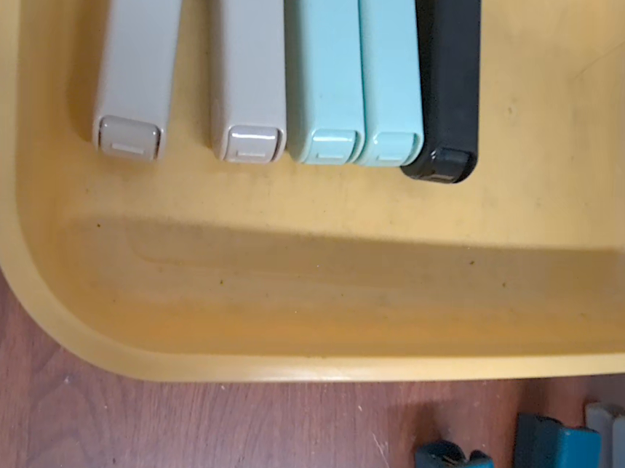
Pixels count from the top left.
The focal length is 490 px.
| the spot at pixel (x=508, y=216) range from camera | 27.9 centimeters. |
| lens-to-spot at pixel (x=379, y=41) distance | 21.5 centimeters. |
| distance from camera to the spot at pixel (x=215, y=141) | 20.4 centimeters. |
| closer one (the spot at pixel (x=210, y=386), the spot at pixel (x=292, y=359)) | The spot at pixel (x=292, y=359). |
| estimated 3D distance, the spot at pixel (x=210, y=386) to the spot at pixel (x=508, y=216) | 18.2 centimeters. |
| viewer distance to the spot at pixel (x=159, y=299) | 20.5 centimeters. |
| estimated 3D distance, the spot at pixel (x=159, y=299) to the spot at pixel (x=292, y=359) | 7.9 centimeters. |
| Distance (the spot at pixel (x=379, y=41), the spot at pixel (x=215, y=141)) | 8.2 centimeters. |
